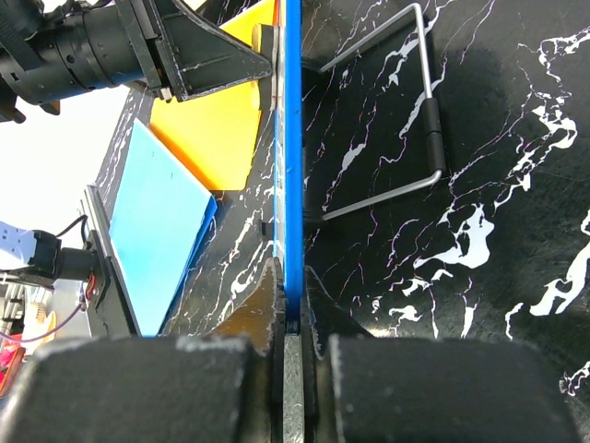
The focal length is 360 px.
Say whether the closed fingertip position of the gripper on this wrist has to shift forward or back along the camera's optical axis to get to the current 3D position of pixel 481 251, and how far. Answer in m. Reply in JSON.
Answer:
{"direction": "forward", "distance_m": 0.070}

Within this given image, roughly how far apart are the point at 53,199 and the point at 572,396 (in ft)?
3.662

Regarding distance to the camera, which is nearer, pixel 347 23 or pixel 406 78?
pixel 406 78

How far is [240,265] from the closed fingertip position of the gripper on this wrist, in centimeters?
25.2

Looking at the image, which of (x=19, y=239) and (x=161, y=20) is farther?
(x=19, y=239)

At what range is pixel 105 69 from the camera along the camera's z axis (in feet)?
0.942

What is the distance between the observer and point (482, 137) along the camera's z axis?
232 millimetres

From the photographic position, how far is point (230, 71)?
1.013 feet

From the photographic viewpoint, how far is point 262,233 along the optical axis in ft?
1.169

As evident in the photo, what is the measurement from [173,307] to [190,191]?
156 mm

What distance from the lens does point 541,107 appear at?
21.1cm

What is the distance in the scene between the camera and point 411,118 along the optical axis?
0.272 m

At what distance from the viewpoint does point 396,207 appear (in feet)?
0.877

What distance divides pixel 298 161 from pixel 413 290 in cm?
16.5

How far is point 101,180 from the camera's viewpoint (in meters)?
0.852

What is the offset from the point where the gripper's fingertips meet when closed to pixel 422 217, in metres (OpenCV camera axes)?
(0.088, -0.025, 0.101)

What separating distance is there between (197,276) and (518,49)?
0.389 metres

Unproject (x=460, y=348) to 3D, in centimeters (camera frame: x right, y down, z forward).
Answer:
(1.5, 1.1, 3.2)

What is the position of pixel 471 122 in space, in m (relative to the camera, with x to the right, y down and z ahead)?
(0.115, -0.069, 0.239)

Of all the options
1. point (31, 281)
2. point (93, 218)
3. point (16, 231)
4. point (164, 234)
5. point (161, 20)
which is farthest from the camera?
point (93, 218)

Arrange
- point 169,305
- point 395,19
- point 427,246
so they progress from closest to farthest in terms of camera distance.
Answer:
1. point 427,246
2. point 395,19
3. point 169,305

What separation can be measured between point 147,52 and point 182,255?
26.6 cm

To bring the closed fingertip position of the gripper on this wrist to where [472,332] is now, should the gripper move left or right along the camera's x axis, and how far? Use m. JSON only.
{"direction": "right", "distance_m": 0.105}

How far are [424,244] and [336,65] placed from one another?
198mm

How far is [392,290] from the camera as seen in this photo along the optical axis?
0.843 feet

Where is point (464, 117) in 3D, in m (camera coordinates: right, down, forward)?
(0.112, -0.073, 0.243)

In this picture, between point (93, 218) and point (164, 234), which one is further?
point (93, 218)
